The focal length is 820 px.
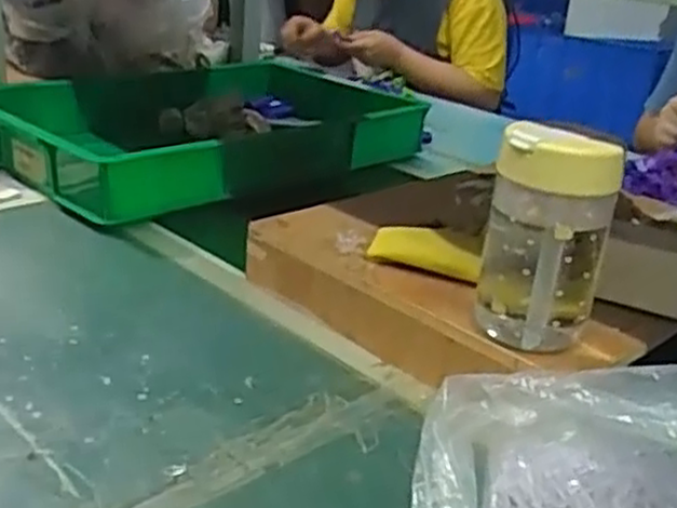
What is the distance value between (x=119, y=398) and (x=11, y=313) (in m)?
0.166

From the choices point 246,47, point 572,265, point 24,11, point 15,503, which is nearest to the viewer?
point 15,503

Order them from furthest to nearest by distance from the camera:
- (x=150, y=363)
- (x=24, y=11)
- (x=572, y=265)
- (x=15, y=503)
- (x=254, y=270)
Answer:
(x=24, y=11)
(x=254, y=270)
(x=150, y=363)
(x=572, y=265)
(x=15, y=503)

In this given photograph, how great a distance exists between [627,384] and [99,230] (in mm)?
629

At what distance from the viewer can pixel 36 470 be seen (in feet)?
1.710

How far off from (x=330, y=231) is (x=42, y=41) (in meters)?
0.675

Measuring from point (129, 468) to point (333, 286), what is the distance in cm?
25.8

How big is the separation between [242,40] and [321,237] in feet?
2.359

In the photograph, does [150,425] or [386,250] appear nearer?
[150,425]

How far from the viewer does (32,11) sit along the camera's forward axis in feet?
3.741

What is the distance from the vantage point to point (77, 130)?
1.135m

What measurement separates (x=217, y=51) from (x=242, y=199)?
47.9 centimetres

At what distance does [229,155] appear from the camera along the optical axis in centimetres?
98.2

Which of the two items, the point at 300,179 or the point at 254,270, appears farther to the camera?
the point at 300,179

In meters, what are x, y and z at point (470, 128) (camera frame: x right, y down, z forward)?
(0.237, -0.226, 1.470)

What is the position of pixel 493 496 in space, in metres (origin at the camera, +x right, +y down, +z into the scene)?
(0.095, 0.147, 0.497)

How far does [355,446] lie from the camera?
22.26 inches

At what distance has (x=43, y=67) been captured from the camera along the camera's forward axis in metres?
1.274

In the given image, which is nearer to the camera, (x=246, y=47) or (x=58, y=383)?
(x=58, y=383)

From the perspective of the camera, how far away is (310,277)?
73.7 centimetres

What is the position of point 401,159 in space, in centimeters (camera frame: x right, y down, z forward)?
(9.3, -14.1, 121.8)

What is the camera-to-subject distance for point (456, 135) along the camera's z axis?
1.420 m

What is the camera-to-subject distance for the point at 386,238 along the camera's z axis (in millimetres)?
716
